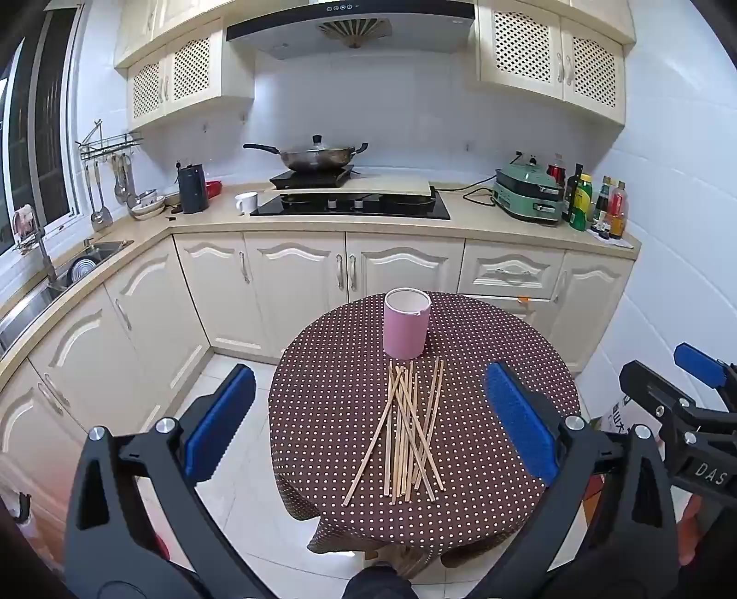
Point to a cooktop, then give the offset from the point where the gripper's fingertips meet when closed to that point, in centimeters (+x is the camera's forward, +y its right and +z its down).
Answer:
(349, 205), offset (87.3, -7.3, -32.5)

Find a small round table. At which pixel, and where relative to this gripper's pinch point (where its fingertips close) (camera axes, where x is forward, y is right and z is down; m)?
(484, 507), offset (0.124, 0.144, 0.245)

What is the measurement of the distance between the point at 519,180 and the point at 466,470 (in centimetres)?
96.6

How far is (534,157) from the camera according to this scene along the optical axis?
1.159m

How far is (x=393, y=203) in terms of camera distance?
3.499ft

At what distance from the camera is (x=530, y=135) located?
3.623 ft

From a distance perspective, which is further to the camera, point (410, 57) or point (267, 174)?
point (267, 174)

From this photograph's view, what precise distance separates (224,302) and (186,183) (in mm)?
584

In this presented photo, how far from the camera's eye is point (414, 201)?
1.073 meters

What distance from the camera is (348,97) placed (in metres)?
1.150

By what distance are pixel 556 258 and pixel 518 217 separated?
21.9 centimetres

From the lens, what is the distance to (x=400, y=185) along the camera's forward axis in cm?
103.7

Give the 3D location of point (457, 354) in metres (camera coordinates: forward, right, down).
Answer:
(0.508, 0.164, 0.130)

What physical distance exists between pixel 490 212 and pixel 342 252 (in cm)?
59.7

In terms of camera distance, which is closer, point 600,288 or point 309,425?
point 309,425

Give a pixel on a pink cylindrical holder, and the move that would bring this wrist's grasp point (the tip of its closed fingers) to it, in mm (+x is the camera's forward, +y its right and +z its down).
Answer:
[406,330], offset (336, 62, 40)

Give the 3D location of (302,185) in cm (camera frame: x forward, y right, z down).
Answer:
(99.2, -25.2, -37.1)

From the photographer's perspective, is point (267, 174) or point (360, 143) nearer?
point (360, 143)

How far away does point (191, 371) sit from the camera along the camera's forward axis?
1169mm

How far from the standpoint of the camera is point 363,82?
110.2 cm

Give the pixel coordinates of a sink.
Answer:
(69,272)

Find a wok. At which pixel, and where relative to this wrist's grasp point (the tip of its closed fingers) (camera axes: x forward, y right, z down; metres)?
[318, 154], offset (0.846, -0.193, -0.526)
